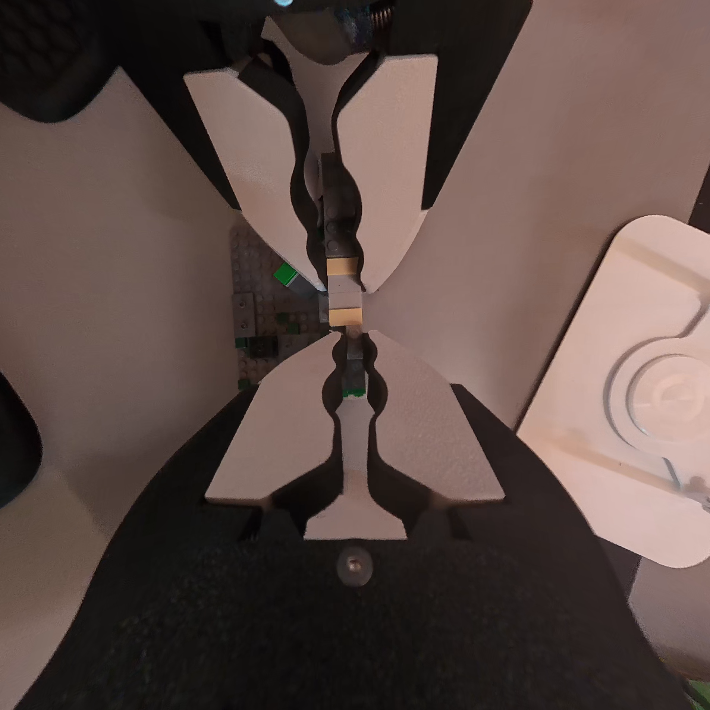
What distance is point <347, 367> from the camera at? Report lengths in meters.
0.151
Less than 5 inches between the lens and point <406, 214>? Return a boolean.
True
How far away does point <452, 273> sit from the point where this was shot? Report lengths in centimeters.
22.3
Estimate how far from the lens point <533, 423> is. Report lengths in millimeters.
222
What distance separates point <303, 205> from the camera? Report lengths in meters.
0.117
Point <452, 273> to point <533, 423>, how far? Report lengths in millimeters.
126
